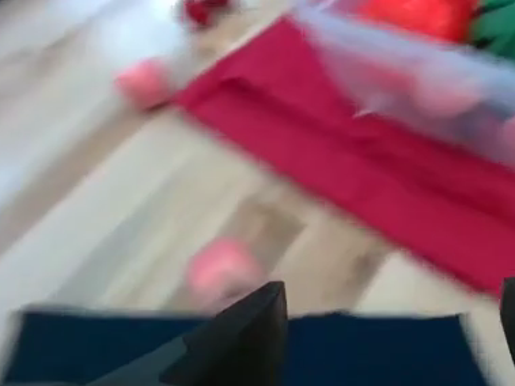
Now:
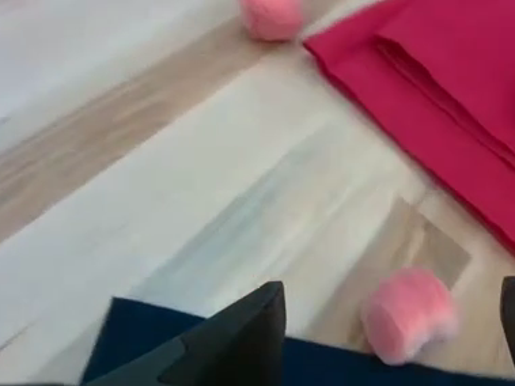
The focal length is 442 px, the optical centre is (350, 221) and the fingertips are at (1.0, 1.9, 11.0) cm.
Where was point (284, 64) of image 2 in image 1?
[165, 120]
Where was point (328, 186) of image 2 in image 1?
[189, 200]
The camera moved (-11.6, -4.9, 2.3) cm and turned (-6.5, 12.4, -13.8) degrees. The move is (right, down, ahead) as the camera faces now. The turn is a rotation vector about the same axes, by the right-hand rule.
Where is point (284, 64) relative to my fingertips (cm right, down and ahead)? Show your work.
Match in image 1: (165, 120)
Lens distortion: small
Corrected for the turn = (165, 120) rotated by (6.5, -12.4, 13.8) degrees = (72, -12)
Disparity in x = 72 − 284 = -212 px
Pixels from centre = 72 − 350 = -278 px
Depth = (focal length × move right − pixels from centre × move ahead) ÷ disparity = (442 × (-11.6) − (-278) × 2.3) ÷ (-212) = (-5127.2 − (-639.4)) ÷ (-212) = -4487.8 ÷ (-212) = 21.2 cm
Right of the camera = (x − centre x) × depth ÷ focal length = (284 − 350) × 21.2 ÷ 442 = -3.2 cm
Down from the camera = (y − centre y) × depth ÷ focal length = (64 − 221) × 21.2 ÷ 442 = -7.5 cm
Offset = (right, down, depth) − fingertips = (-3.2, -7.5, 21.2) − (1.0, 1.9, 11.0) = (-4.2, -9.4, 10.2) cm
Between the fingers? no
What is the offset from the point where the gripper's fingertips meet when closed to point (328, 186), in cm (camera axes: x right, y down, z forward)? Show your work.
Match in image 1: (189, 200)
Lens distortion: small
Corrected for the turn = (189, 200) rotated by (6.5, -12.4, 13.8) degrees = (84, 89)
Disparity in x = 84 − 328 = -244 px
Pixels from centre = 84 − 350 = -266 px
Depth = (focal length × move right − pixels from centre × move ahead) ÷ disparity = (442 × (-11.6) − (-266) × 2.3) ÷ (-244) = (-5127.2 − (-611.8)) ÷ (-244) = -4515.4 ÷ (-244) = 18.5 cm
Right of the camera = (x − centre x) × depth ÷ focal length = (328 − 350) × 18.5 ÷ 442 = -0.9 cm
Down from the camera = (y − centre y) × depth ÷ focal length = (186 − 221) × 18.5 ÷ 442 = -1.5 cm
Offset = (right, down, depth) − fingertips = (-0.9, -1.5, 18.5) − (1.0, 1.9, 11.0) = (-1.9, -3.4, 7.5) cm
Between the fingers? no
